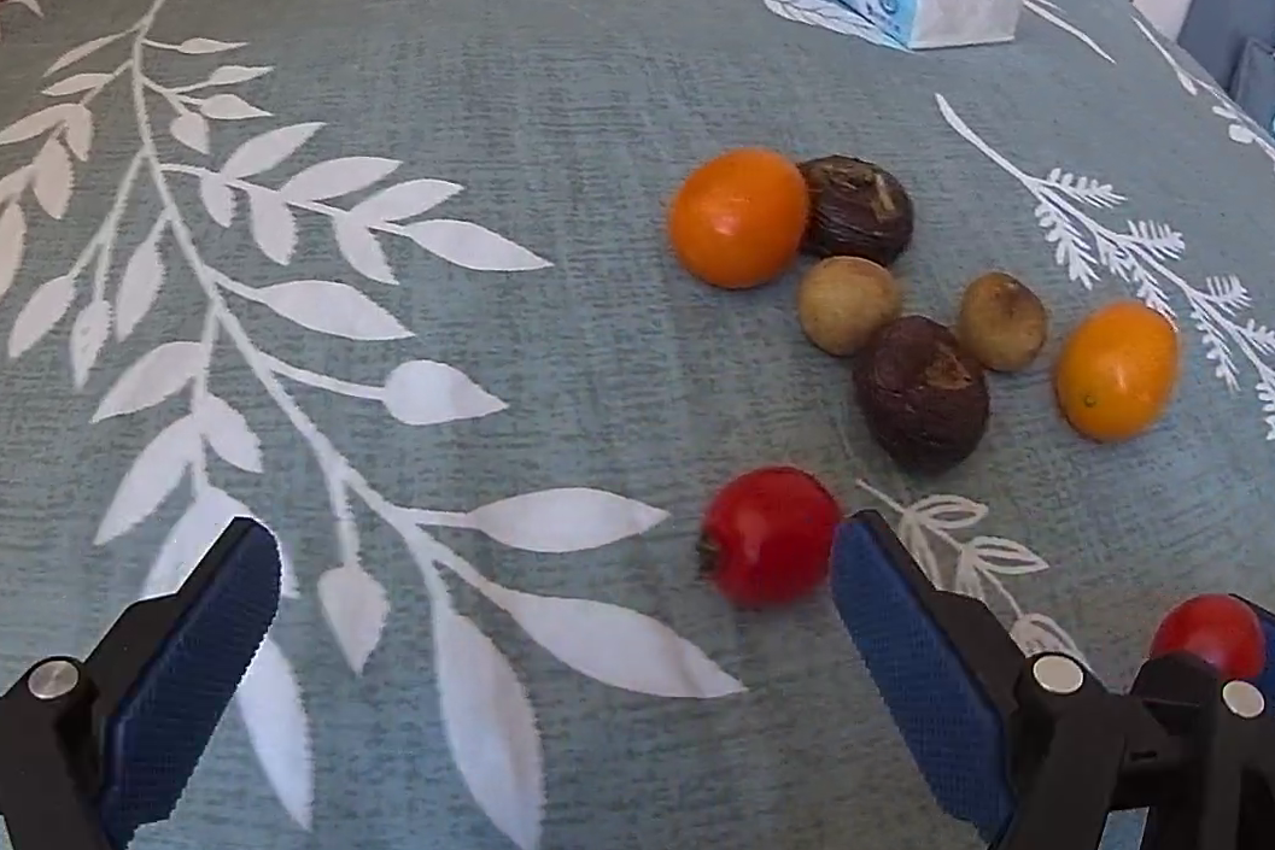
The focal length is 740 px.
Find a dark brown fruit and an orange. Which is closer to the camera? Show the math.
Dark brown fruit: pixel (920, 387), depth ≈ 15.4 cm
Orange: pixel (740, 214), depth ≈ 18.7 cm
Comparison: 15.4 < 18.7
Closer: dark brown fruit
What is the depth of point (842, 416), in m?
0.175
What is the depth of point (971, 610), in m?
0.080
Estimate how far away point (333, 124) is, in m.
0.241
